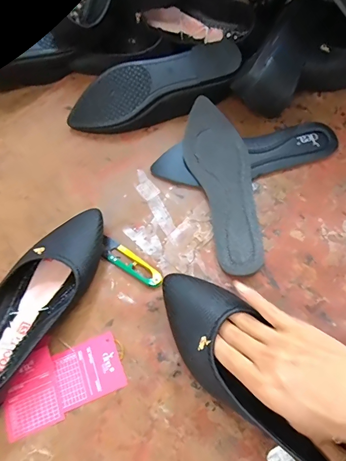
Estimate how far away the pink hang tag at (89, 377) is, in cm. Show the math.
Opposite edges: (57, 384), (119, 357)
Physical size across the view ≈ 6.9 cm
Size in the image = √((119 − 57)² + (384 − 357)²) = 68 px
Focal length ≈ 340 px
Distance = focal length × physical size / size in the image = 340 × 6.9 / 68 = 34.5 cm
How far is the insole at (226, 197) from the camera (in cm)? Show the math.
Opposite edges: (198, 96), (256, 272)
Physical size across the view ≈ 22.9 cm
Size in the image = √((256 − 198)² + (272 − 96)²) = 185 px
Distance = focal length × physical size / size in the image = 340 × 22.9 / 185 = 42.1 cm
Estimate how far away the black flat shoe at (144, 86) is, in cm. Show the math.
Opposite edges: (72, 109), (239, 68)
Physical size across the view ≈ 24.1 cm
Size in the image = √((239 − 72)² + (109 − 68)²) = 172 px
Distance = focal length × physical size / size in the image = 340 × 24.1 / 172 = 47.6 cm
